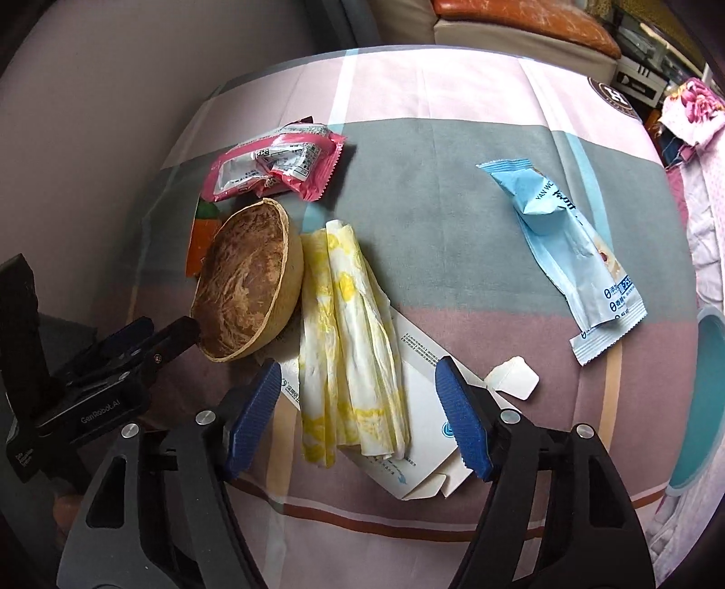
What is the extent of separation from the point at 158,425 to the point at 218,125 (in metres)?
0.33

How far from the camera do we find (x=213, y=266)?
0.18 m

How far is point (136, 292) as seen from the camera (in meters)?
0.23

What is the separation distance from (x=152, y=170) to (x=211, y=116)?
4.66 inches

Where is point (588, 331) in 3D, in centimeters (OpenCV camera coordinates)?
(12.4, 2.1, 11.1)

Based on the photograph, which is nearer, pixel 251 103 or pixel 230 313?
pixel 230 313

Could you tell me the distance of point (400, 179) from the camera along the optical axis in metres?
0.18

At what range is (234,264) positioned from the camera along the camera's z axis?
184 mm

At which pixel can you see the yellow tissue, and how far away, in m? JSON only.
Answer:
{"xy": [349, 344], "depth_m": 0.136}

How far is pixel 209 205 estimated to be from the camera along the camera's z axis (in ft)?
0.60

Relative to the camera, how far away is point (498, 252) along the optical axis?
6.04 inches

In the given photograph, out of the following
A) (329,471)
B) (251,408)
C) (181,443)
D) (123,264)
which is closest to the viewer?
(181,443)

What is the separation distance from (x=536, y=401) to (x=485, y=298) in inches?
2.71

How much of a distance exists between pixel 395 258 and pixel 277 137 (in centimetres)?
12.9

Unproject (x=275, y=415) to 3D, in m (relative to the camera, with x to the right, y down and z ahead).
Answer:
(-0.053, 0.079, 0.161)

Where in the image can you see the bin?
(700, 399)

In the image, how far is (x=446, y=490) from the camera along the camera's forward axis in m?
0.12

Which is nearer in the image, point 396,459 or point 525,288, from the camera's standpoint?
point 396,459

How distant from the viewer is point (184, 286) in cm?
20.7
